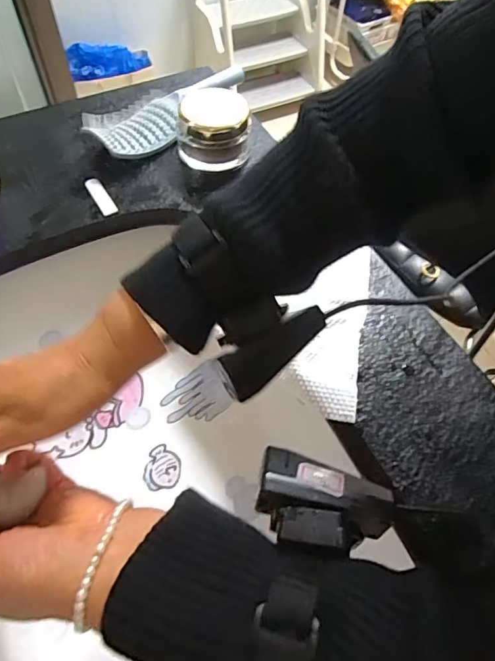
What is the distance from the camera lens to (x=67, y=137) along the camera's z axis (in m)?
0.567

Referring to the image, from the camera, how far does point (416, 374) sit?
0.419 meters

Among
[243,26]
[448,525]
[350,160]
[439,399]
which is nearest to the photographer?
[350,160]

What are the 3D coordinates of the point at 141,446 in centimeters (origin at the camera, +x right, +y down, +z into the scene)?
(-11.7, 12.3, 53.6)

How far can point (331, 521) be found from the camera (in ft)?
0.799

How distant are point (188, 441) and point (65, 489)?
23.8cm

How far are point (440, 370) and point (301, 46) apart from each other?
1.865 m

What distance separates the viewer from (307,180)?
24.7 centimetres

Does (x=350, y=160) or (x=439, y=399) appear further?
(x=439, y=399)

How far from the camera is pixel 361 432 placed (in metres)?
0.391

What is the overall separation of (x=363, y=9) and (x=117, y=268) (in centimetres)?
186.3

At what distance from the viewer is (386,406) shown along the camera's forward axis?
1.324 ft

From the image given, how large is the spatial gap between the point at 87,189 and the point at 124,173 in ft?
0.164

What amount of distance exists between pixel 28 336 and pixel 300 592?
420mm

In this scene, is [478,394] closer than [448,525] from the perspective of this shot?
No

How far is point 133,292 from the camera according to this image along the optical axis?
276 mm

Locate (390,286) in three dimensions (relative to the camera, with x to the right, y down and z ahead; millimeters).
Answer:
(138, -45, 462)

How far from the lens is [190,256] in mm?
259

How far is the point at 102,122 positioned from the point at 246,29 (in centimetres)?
164.0

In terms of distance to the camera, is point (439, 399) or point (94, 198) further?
point (94, 198)

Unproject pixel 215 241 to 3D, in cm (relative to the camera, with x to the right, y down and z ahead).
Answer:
(-1.8, -5.1, 25.8)

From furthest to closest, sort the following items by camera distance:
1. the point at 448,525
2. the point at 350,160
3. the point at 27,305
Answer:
the point at 27,305 → the point at 448,525 → the point at 350,160

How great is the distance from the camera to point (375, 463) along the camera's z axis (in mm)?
379
